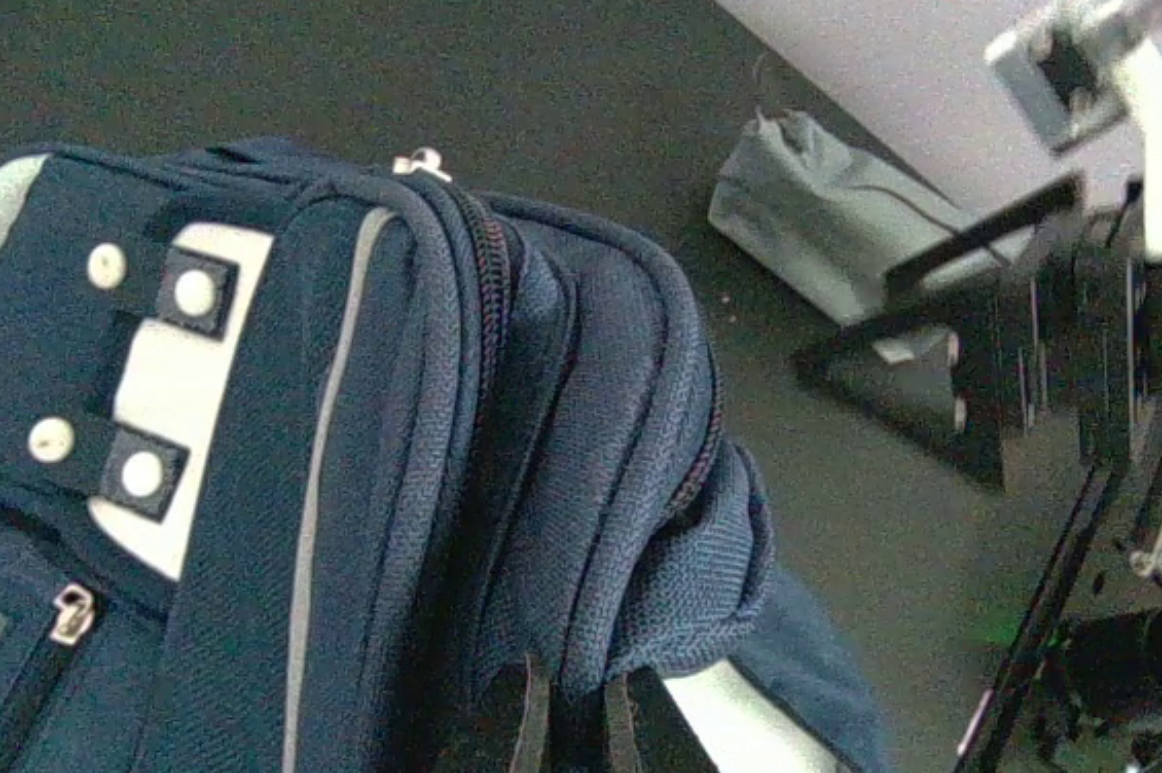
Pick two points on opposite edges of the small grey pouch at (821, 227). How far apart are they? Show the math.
Actual size ≈ 9.0 cm
Opposite edges: (786, 281), (871, 154)
Size in pixels = √((871 − 786)² + (281 − 154)²) = 153 px
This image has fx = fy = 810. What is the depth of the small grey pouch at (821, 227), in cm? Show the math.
Depth = focal length × actual size / size in pixels = 810 × 9.0 / 153 = 47.6 cm
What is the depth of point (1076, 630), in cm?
46.9
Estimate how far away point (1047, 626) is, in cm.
48.4
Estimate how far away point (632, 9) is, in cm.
58.1
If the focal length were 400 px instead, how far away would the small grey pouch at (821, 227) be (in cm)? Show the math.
Depth = focal length × actual size / size in pixels = 400 × 9.0 / 153 = 23.5 cm
